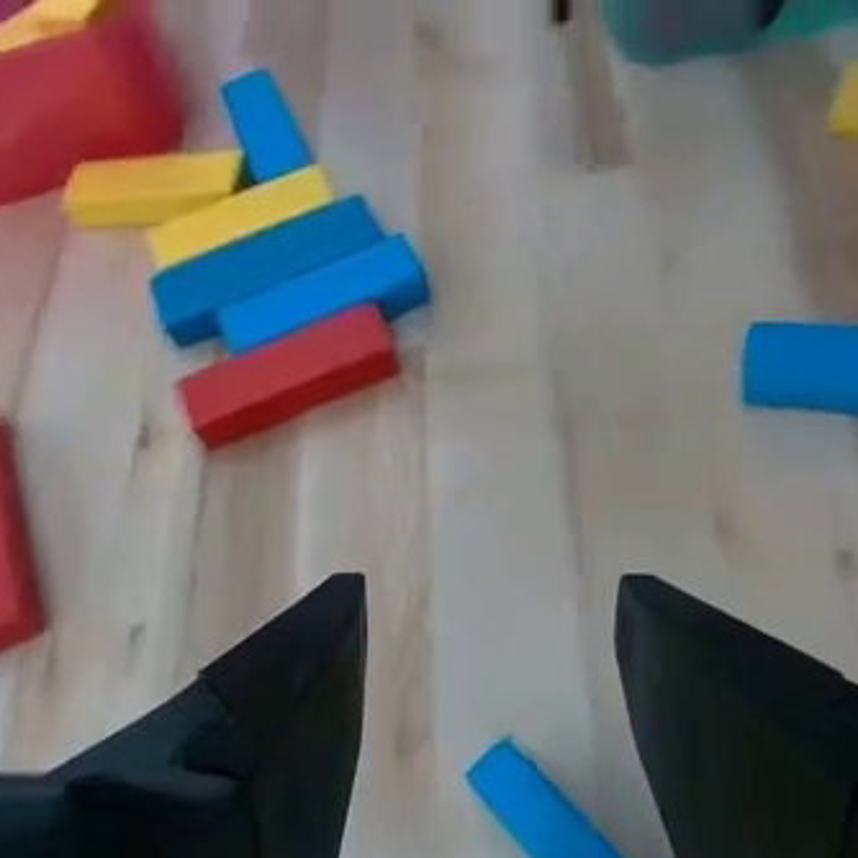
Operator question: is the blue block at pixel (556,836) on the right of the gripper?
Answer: Yep.
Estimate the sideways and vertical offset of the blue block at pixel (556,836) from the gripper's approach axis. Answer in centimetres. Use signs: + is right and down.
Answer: 2.1, 9.0
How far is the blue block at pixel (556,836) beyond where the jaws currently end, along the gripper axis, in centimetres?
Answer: 5.6
